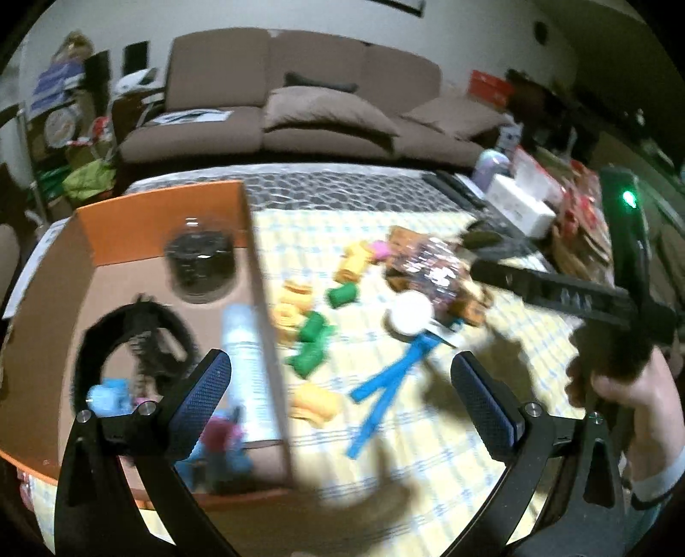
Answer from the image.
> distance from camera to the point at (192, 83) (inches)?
38.6
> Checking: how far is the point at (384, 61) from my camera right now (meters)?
1.242
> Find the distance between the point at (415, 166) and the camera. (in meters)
1.153
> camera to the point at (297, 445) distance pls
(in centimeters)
17.1
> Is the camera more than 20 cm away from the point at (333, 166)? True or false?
true
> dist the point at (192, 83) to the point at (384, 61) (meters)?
1.152
